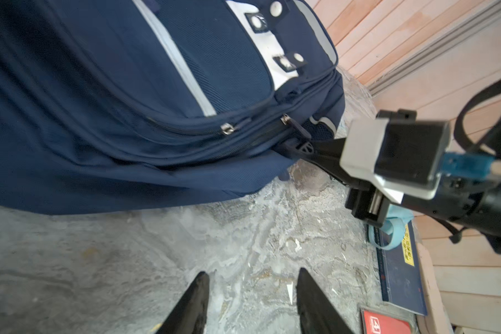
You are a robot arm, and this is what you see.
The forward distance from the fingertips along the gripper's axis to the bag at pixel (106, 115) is 1.8 inches.
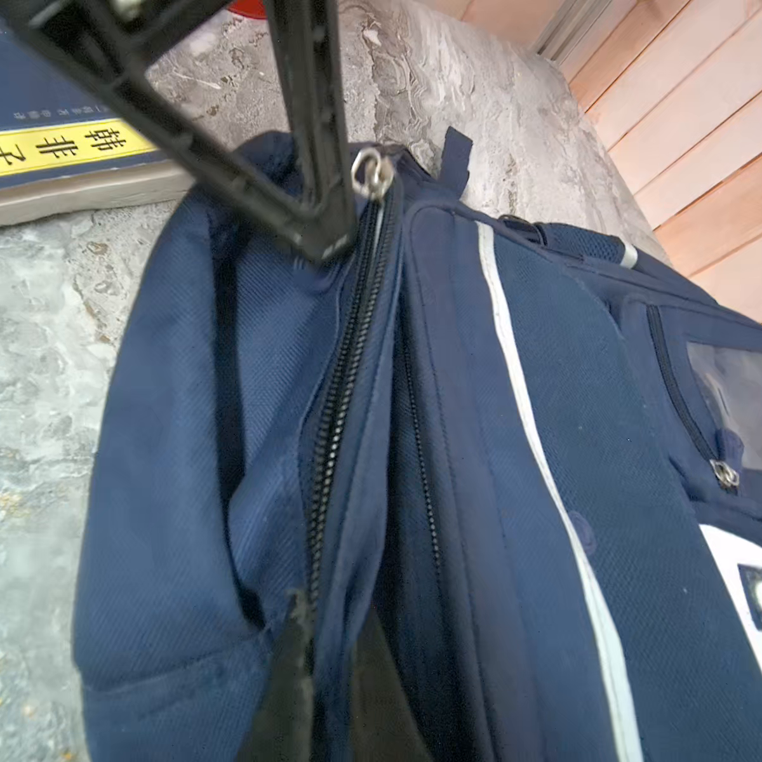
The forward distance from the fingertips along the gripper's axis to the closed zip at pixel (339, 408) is 1.1 inches.
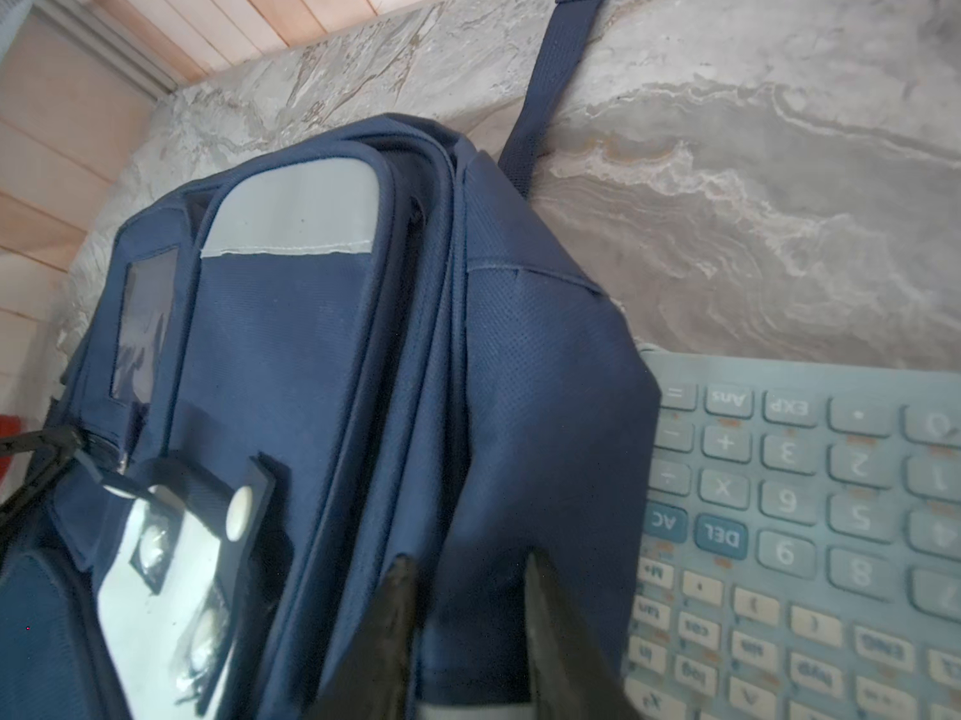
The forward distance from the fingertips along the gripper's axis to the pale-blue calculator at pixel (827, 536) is 0.4 inches.
